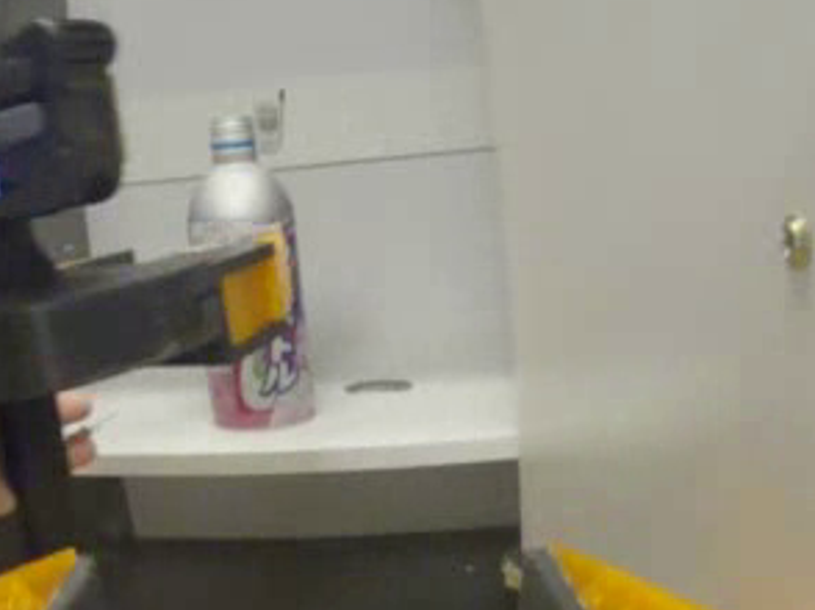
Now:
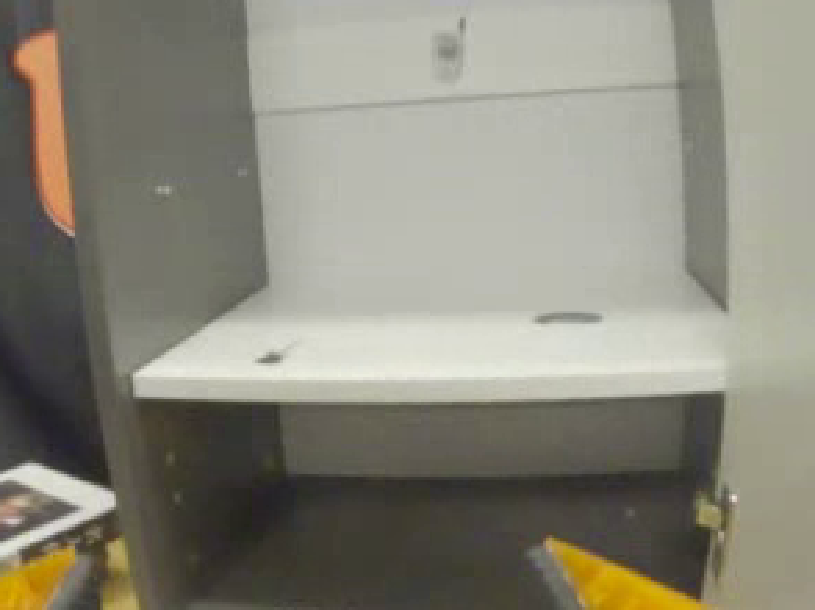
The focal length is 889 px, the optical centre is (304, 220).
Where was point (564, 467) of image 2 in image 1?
[399, 527]
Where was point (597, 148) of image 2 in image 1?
[415, 212]
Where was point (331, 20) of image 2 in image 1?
[153, 92]
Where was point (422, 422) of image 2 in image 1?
[260, 485]
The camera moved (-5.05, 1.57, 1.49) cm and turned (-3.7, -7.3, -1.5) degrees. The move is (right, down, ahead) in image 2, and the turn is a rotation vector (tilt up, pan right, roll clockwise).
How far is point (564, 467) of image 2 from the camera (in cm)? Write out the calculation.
In image 1: (399, 527)
Lens distortion: too large to triangulate
Estimated depth ≈ 71.4 cm
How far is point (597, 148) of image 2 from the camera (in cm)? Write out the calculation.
In image 1: (415, 212)
Lens distortion: too large to triangulate
Estimated depth ≈ 64.8 cm
